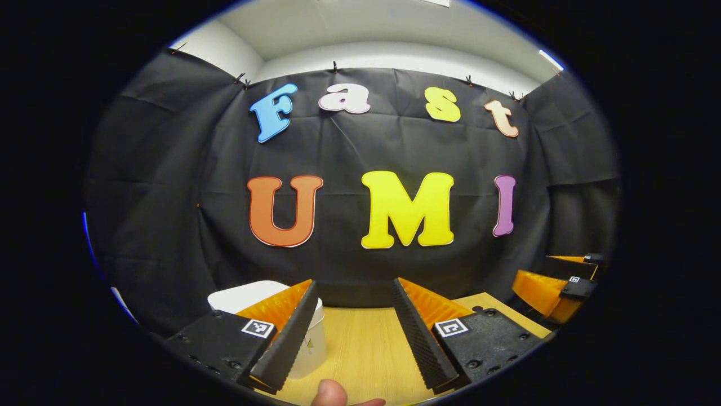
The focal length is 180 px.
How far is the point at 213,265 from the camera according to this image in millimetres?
547

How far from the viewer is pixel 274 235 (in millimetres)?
586

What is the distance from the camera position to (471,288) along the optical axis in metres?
0.593

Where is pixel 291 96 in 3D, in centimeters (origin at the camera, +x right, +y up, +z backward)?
(-32.1, 58.9, -63.9)

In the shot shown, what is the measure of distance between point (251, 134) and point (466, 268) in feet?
3.598

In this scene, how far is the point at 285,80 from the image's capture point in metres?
0.650

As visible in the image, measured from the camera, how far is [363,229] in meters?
0.591

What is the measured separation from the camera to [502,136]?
59.7 cm

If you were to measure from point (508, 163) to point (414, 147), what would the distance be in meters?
0.468

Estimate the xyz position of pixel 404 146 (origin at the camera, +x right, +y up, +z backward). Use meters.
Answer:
(0.162, 0.258, -0.614)

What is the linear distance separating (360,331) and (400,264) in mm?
318

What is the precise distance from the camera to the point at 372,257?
0.585m

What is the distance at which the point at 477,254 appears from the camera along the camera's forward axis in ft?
1.901

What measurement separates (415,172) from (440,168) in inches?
3.97

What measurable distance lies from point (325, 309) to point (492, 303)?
0.744m

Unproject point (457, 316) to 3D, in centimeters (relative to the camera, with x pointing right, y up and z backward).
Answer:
(5.5, -6.9, -7.4)

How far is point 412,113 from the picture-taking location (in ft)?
2.073

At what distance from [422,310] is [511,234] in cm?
80.3
